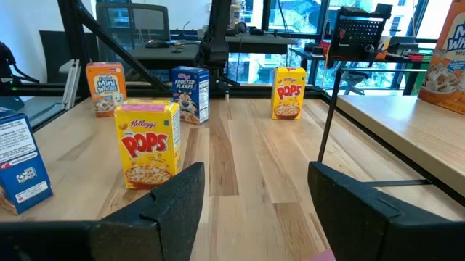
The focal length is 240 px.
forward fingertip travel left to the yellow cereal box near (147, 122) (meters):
0.187
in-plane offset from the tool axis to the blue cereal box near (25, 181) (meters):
0.271 left; 0.104 down
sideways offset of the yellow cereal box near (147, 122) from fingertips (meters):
0.124 left
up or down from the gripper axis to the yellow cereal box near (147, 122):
down
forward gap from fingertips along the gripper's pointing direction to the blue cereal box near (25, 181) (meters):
0.150
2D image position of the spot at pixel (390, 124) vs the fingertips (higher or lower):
higher
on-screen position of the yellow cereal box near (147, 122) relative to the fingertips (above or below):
above
